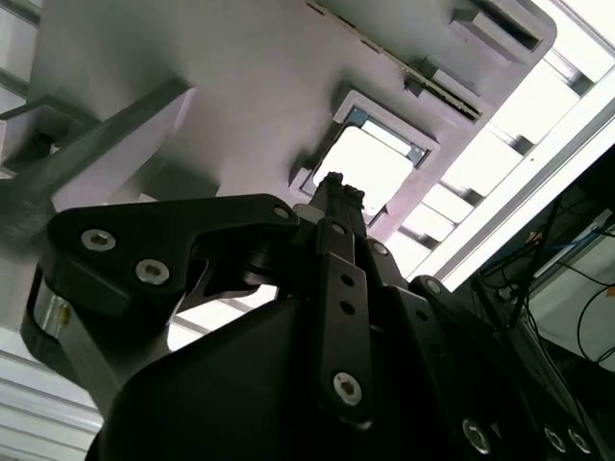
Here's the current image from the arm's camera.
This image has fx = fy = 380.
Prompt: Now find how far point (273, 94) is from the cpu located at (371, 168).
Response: 6.4 centimeters

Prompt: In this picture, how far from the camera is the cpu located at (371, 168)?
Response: 20.3 centimeters

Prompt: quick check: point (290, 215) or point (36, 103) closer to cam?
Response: point (290, 215)

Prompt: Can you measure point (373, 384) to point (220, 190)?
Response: 17.9 centimeters

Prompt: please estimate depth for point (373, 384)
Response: 6.8 centimeters

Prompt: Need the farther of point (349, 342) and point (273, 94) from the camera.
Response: point (273, 94)

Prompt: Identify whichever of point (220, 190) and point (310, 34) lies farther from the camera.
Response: point (220, 190)

